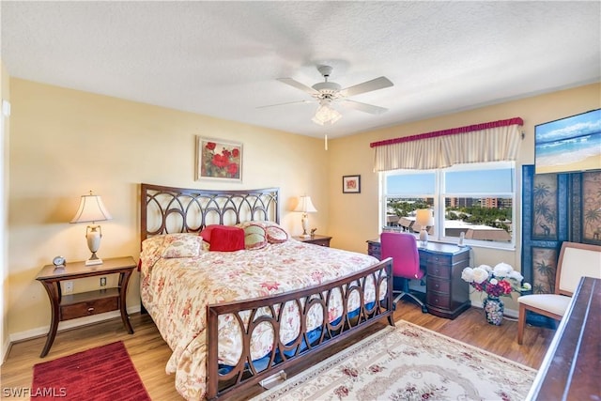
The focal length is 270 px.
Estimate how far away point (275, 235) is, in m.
3.879
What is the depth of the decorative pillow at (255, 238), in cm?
357.8
